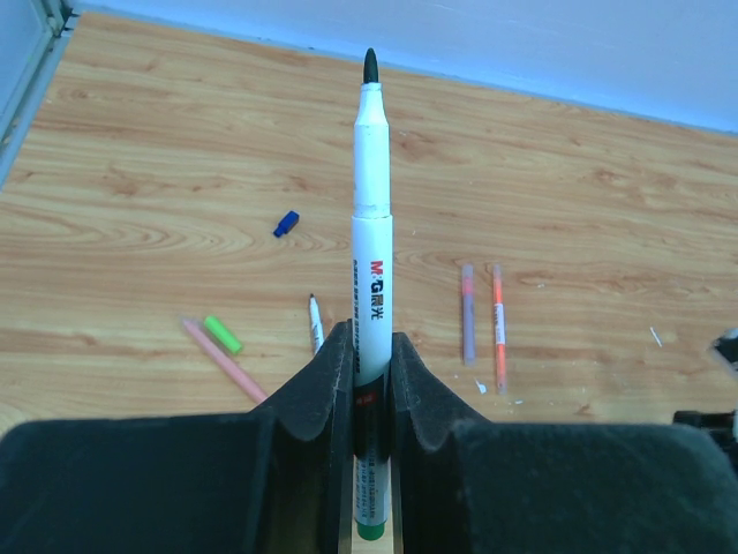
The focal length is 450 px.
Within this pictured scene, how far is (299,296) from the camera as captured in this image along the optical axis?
1.504 feet

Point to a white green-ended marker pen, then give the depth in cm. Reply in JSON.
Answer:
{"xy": [371, 208], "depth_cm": 10.3}

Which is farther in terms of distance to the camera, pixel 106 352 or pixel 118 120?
pixel 118 120

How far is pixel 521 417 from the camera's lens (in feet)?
1.48

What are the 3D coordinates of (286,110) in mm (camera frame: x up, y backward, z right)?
(220, -579, -115)

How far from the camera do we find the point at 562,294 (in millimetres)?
541

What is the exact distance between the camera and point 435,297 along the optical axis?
1.629 ft

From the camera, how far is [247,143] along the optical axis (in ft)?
1.76

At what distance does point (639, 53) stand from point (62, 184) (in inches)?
31.92

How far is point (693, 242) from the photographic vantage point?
0.65m

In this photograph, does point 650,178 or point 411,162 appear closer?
point 411,162

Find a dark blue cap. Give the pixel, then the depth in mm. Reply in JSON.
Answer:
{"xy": [285, 223], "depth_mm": 481}

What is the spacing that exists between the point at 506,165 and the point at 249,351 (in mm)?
432

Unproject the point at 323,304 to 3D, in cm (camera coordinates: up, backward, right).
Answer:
(-2.3, -46.1, -5.4)

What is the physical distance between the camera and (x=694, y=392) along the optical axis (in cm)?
51.8

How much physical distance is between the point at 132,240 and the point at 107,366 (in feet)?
0.42

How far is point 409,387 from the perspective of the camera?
0.09 meters

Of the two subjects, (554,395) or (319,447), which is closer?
(319,447)

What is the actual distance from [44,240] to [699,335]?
2.445 ft
